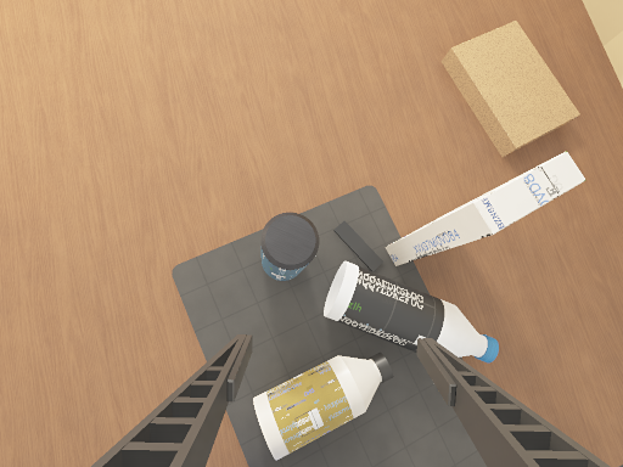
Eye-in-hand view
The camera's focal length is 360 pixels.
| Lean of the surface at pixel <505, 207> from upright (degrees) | 90° |
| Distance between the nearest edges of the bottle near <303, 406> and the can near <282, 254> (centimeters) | 10 cm |
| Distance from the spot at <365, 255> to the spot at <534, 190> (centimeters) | 22 cm |
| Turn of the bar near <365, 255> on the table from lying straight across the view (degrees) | 47° |
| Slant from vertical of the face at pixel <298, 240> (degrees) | 90° |
